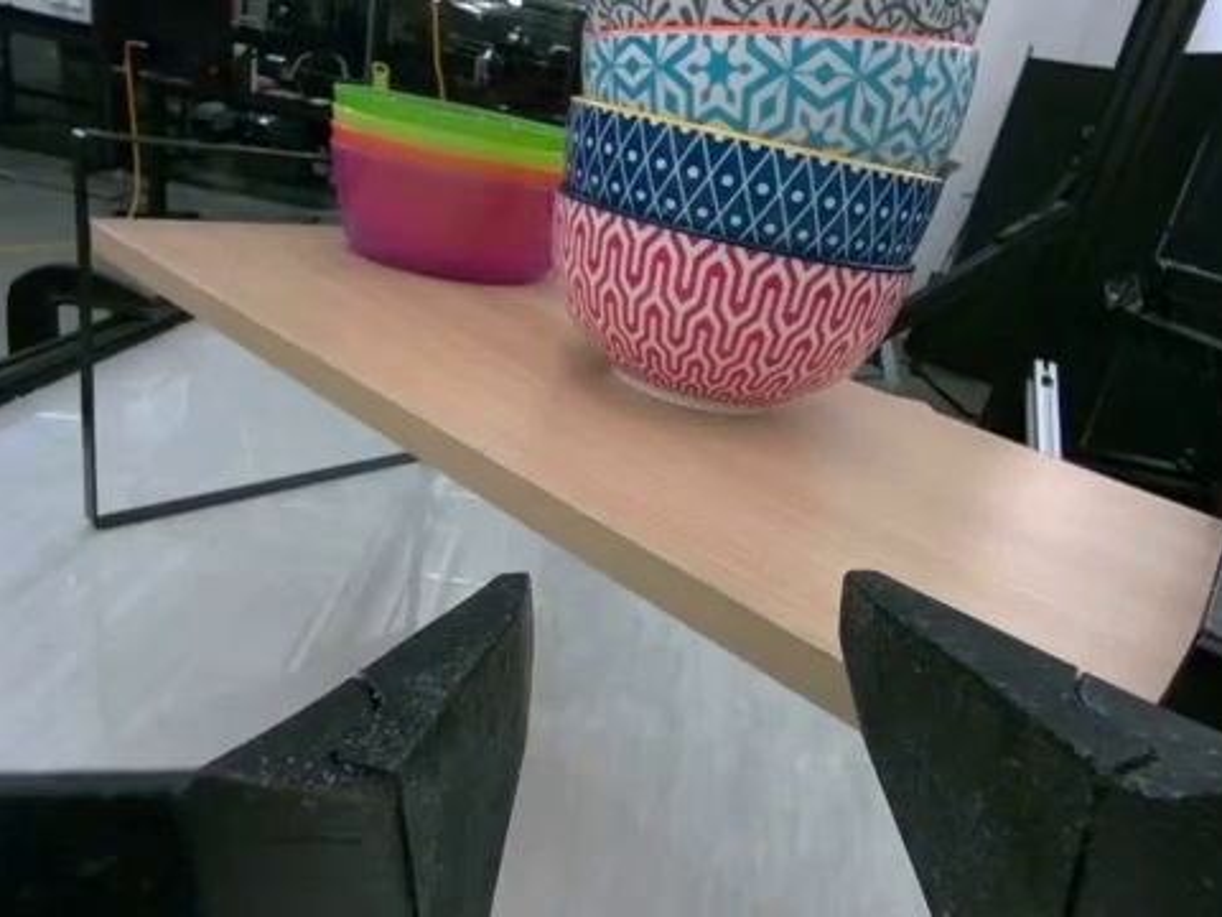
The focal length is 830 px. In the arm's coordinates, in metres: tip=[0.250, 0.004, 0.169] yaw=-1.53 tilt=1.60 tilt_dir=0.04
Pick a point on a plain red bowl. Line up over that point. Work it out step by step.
Plain red bowl: pixel (444, 220)
Spot straight below the gripper: below the picture
Offset right in the picture ≈ -0.087 m
Offset up in the picture ≈ 0.252 m
Picture right, in the arm's axes = (cos(yaw), sin(yaw)) = (cos(-1.53), sin(-1.53)) = (0.041, -0.999)
Picture up, in the arm's axes = (-sin(yaw), cos(yaw)) = (0.999, 0.041)
Move = offset right × picture right + offset up × picture up = -0.087 × (0.041, -0.999) + 0.252 × (0.999, 0.041) = (0.248, 0.097) m
Target = tip + move = (0.250, 0.004) + (0.248, 0.097) = (0.498, 0.101) m
Distance to move = √(0.248² + 0.097²) = 0.266 m
Lined up before moving (within 0.02 m)? 0.266 ≥ 0.02, so no
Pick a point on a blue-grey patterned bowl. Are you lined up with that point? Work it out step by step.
Blue-grey patterned bowl: pixel (777, 199)
Spot straight below the gripper: below the picture
Offset right in the picture ≈ 0.020 m
Offset up in the picture ≈ 0.122 m
Picture right, in the arm's axes = (cos(yaw), sin(yaw)) = (cos(-1.53), sin(-1.53)) = (0.041, -0.999)
Picture up, in the arm's axes = (-sin(yaw), cos(yaw)) = (0.999, 0.041)
Move = offset right × picture right + offset up × picture up = 0.020 × (0.041, -0.999) + 0.122 × (0.999, 0.041) = (0.123, -0.015) m
Target = tip + move = (0.250, 0.004) + (0.123, -0.015) = (0.373, -0.011) m
Distance to move = √(0.123² + (-0.015)²) = 0.124 m
Lined up (within 0.02 m)? 0.124 ≥ 0.02, so no
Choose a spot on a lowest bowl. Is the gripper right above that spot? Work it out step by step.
Lowest bowl: pixel (734, 327)
Spot straight below the gripper: below the picture
Offset right in the picture ≈ 0.018 m
Offset up in the picture ≈ 0.128 m
Picture right, in the arm's axes = (cos(yaw), sin(yaw)) = (cos(-1.53), sin(-1.53)) = (0.041, -0.999)
Picture up, in the arm's axes = (-sin(yaw), cos(yaw)) = (0.999, 0.041)
Move = offset right × picture right + offset up × picture up = 0.018 × (0.041, -0.999) + 0.128 × (0.999, 0.041) = (0.129, -0.013) m
Target = tip + move = (0.250, 0.004) + (0.129, -0.013) = (0.379, -0.009) m
Distance to move = √(0.129² + (-0.013)²) = 0.130 m
Lined up (within 0.02 m)? 0.130 ≥ 0.02, so no
